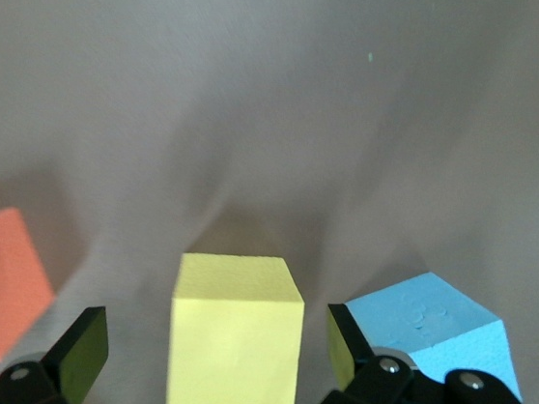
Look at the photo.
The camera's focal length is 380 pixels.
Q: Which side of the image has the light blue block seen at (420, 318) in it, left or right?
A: right
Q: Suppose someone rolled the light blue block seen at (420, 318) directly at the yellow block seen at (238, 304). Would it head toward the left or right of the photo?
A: left
